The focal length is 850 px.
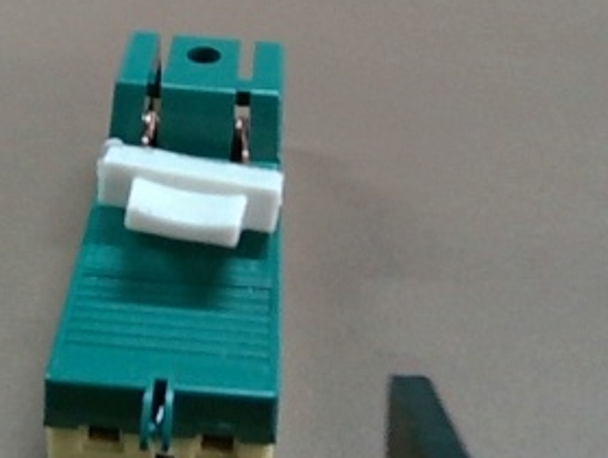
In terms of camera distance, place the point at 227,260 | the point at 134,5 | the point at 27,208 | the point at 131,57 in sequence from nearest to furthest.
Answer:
the point at 227,260
the point at 131,57
the point at 27,208
the point at 134,5

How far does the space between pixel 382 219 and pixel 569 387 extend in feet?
0.224

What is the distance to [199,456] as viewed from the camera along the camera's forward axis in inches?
6.64

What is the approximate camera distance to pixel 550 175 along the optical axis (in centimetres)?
27.3

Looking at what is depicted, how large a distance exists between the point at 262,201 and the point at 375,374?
2.11 inches

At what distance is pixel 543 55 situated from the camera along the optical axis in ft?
1.105

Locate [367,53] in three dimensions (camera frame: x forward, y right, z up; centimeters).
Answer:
(32.4, 2.4, 6.8)

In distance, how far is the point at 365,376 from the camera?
202 millimetres

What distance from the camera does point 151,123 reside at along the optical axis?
0.670 ft

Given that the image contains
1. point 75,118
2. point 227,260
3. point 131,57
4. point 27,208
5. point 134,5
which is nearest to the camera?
point 227,260

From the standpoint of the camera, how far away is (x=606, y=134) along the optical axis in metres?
0.296

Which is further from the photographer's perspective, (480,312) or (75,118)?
(75,118)

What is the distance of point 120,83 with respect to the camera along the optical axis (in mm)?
199

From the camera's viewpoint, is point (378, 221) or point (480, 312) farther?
point (378, 221)

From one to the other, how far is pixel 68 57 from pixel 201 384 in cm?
17.9

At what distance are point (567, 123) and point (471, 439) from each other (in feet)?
0.479

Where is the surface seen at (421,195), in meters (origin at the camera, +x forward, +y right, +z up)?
(0.258, 0.035, 0.011)

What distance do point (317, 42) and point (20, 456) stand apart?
20.3 cm

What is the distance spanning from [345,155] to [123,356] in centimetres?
12.8

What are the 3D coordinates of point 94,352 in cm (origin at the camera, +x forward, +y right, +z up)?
(16.0, -3.9, -2.3)

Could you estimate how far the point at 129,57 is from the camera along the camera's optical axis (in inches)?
8.19

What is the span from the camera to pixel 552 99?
0.311m

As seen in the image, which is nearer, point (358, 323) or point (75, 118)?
point (358, 323)
